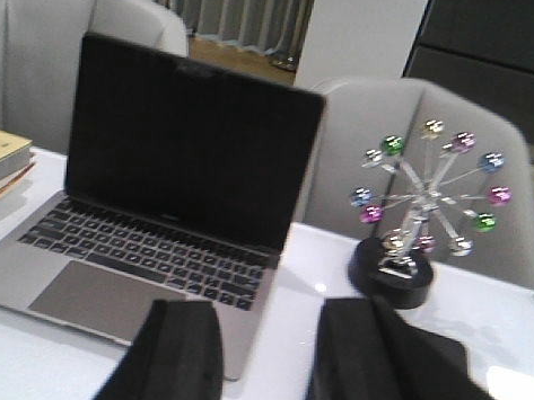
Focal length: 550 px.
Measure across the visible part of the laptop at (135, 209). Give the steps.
Physical span ~ 31.8 cm
Edges: (96, 334), (184, 58)
Span in pixels = sqrt((184 - 96)**2 + (334 - 58)**2) = 290 px
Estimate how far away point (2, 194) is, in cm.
71.1
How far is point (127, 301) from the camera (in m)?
0.577
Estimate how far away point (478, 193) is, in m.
0.868
